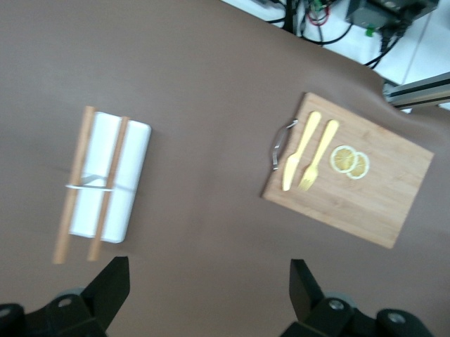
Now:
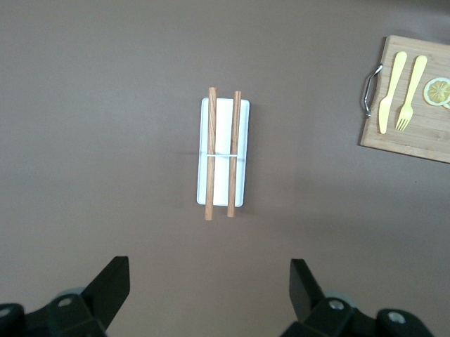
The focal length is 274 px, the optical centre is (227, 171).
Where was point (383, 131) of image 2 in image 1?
[286, 188]
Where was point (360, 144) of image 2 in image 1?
[262, 196]
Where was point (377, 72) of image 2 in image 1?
[291, 126]
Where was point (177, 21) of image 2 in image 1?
[81, 14]
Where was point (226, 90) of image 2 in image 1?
[125, 109]
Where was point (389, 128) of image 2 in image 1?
[292, 186]
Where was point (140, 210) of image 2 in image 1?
out of view
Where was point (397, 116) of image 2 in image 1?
[302, 175]
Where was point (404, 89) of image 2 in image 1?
[313, 149]
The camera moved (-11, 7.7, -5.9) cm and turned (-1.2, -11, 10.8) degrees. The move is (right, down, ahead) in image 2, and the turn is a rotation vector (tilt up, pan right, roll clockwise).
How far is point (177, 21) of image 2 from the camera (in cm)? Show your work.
Same point in image 1: (81, 14)
Lens distortion: small
Corrected for the turn = (81, 14) rotated by (1.2, 11, -10.8) degrees = (117, 44)
Shift in x = 117 - 177 = -60 px
Pixels from centre = 117 - 227 = -110 px
Depth = (focal length × move right - pixels from centre × move ahead) / shift = (274 × (-11) - (-110) × (-5.9)) / (-60) = (-3014 - 649) / (-60) = -3663 / (-60) = 61.0 cm
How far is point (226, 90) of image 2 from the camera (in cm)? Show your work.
Same point in image 1: (125, 109)
Lens distortion: small
Corrected for the turn = (125, 109) rotated by (1.2, 11, -10.8) degrees = (171, 121)
Shift in x = 171 - 226 = -55 px
Pixels from centre = 171 - 227 = -56 px
Depth = (focal length × move right - pixels from centre × move ahead) / shift = (274 × (-11) - (-56) × (-5.9)) / (-55) = (-3014 - 330.4) / (-55) = -3344.4 / (-55) = 60.8 cm
